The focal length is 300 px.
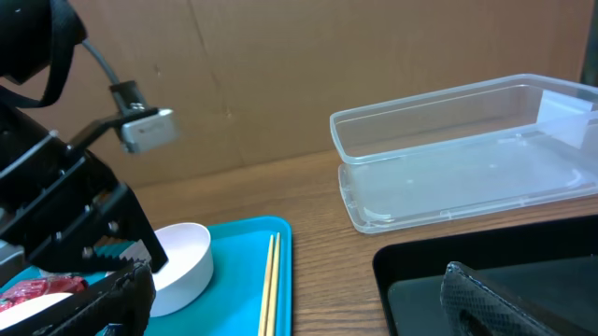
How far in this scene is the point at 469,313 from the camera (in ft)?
0.265

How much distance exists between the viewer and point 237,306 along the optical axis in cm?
31.5

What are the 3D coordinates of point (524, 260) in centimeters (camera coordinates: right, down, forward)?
(21.3, 8.8, 28.0)

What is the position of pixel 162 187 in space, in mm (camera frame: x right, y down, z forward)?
(-291, 44, 656)

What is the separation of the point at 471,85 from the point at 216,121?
457mm

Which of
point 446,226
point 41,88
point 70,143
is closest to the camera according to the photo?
point 70,143

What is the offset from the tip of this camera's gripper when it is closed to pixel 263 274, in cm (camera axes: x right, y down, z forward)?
(-3.7, 8.9, 25.3)

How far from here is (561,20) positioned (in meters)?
0.516

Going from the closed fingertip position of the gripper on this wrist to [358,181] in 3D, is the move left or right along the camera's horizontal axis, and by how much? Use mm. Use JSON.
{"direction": "right", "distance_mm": 71}

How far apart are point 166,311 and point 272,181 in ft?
0.948

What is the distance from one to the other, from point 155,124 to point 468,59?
21.70 inches

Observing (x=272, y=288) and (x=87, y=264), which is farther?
(x=272, y=288)

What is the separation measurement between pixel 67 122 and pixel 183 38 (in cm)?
31.0

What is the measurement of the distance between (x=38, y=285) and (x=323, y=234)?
1.223 feet

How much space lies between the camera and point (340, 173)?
0.517 meters

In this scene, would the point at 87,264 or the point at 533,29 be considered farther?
the point at 533,29

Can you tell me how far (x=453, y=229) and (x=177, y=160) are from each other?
54.0 centimetres

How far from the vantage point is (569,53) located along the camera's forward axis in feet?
1.781

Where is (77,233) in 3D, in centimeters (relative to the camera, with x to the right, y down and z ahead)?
(-13.4, 4.1, 18.4)

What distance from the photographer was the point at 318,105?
59.2 cm

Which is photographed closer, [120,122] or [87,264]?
[87,264]

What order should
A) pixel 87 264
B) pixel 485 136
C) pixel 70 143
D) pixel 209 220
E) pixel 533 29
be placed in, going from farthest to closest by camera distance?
pixel 533 29
pixel 209 220
pixel 485 136
pixel 70 143
pixel 87 264

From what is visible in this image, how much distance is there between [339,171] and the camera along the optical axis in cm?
52.0

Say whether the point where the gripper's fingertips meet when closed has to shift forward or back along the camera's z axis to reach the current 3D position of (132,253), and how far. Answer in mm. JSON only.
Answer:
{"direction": "forward", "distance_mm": 122}

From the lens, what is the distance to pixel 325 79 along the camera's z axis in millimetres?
568

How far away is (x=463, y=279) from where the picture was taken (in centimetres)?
8.4

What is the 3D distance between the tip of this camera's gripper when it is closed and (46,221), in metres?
0.173
